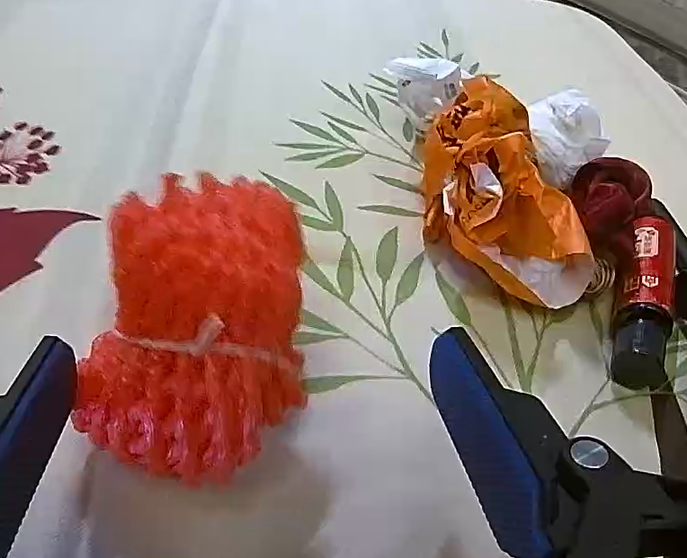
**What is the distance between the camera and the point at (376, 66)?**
11.0 inches

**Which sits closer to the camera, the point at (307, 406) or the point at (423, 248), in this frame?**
the point at (307, 406)

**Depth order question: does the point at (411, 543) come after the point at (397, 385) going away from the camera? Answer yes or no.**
no

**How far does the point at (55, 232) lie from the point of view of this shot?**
6.8 inches

